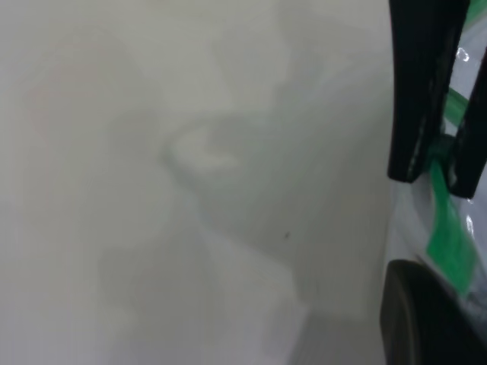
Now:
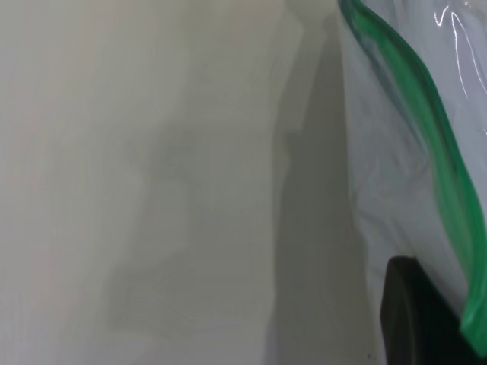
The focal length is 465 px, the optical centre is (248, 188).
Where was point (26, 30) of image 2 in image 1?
out of view
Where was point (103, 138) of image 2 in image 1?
out of view
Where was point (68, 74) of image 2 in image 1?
out of view
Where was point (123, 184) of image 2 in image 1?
out of view
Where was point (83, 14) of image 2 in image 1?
out of view
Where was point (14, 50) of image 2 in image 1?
out of view
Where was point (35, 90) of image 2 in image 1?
out of view
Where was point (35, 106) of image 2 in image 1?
out of view
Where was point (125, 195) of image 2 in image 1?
out of view
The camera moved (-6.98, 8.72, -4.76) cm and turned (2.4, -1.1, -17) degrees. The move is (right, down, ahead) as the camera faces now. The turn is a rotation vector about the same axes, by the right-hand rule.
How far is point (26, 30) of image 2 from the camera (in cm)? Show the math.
Same point in image 1: out of view, so can't triangulate
Estimated depth ≈ 28.9 cm
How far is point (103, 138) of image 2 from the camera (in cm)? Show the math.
Same point in image 1: out of view, so can't triangulate
Estimated depth ≈ 26.0 cm
